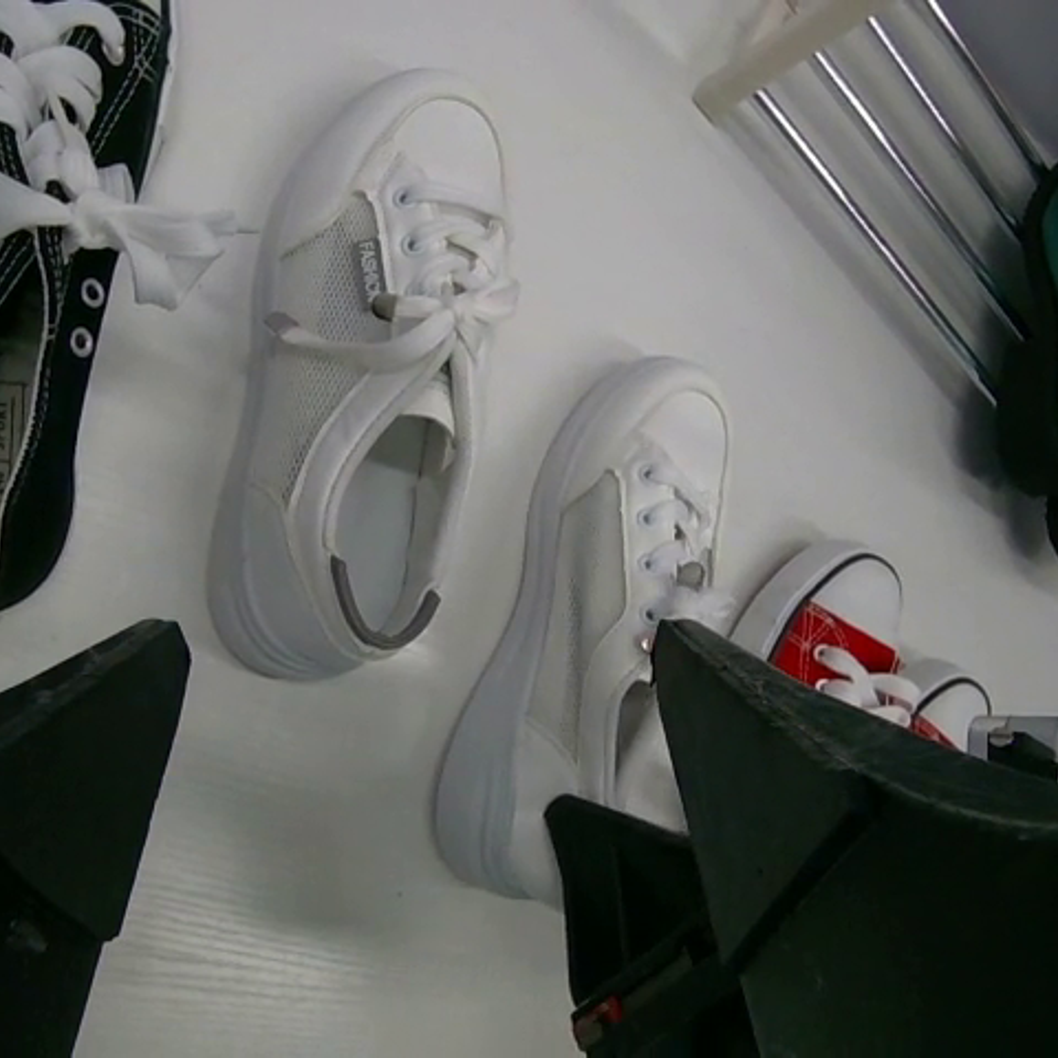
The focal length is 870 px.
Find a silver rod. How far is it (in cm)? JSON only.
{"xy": [765, 104], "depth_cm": 44.6}
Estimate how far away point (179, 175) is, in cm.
31.6
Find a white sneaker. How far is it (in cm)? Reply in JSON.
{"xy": [560, 717], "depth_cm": 33.8}
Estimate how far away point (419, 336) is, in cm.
26.4
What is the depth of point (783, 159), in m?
0.483
